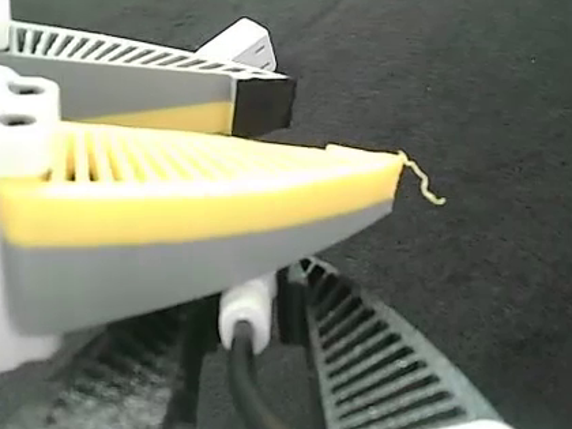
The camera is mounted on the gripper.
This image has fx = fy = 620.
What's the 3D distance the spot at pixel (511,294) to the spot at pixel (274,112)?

Around 14.1 cm.

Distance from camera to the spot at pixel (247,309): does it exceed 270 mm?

Nope.

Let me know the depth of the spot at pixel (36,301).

The depth is 8.4 cm.

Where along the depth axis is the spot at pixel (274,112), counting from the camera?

14.2 cm, roughly.

